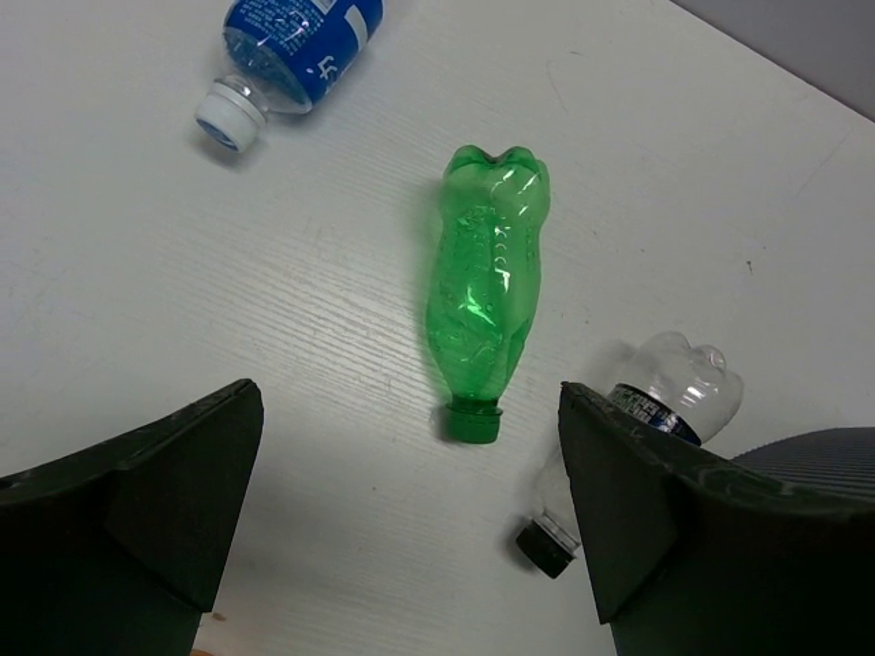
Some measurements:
If you trim the photo inward from its left edge, which gets cut off first, the green bottle at (494,197) or the blue-labelled bottle at (290,48)? The blue-labelled bottle.
Which direction, right or left, would you tug the blue-labelled bottle at (290,48) to get it farther from the middle of the image? Left.
If the photo is cropped starting at the upper edge, would the blue-labelled bottle at (290,48) be removed before the green bottle at (494,197)? Yes.
